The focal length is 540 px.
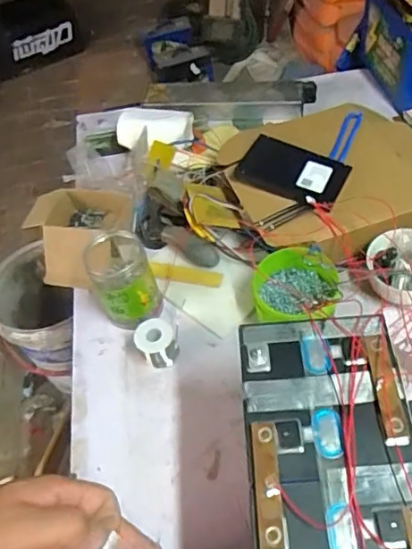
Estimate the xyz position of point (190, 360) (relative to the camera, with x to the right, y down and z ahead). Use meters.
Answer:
(-0.021, 0.124, 0.784)

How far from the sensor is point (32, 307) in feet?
5.414

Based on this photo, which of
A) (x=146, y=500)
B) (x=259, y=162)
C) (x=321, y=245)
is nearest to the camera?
(x=146, y=500)

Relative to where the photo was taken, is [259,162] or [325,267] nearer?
[325,267]

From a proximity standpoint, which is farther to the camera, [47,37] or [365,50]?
[47,37]

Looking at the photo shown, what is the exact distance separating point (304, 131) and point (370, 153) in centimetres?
11.6

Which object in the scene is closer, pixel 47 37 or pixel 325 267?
pixel 325 267

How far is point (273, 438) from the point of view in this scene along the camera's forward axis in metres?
0.468

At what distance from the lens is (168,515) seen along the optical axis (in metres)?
0.659

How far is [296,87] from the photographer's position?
1054 mm

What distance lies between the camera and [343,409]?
48.6 cm

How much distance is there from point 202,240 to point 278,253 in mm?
138

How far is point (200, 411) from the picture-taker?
727 millimetres

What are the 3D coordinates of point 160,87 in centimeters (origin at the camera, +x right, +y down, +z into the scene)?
(-9.3, -38.9, 115.0)

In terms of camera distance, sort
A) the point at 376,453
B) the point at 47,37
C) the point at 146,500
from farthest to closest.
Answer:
the point at 47,37 → the point at 146,500 → the point at 376,453

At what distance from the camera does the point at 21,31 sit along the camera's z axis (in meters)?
2.626

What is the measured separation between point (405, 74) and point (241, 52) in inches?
58.76

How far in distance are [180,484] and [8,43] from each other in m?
2.480

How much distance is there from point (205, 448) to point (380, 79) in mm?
830

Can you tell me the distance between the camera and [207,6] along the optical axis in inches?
105.89

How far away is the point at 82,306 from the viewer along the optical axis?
2.851ft

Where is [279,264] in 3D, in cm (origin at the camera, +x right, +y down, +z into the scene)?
(10.8, -1.4, 79.3)

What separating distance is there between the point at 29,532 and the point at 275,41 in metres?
2.452
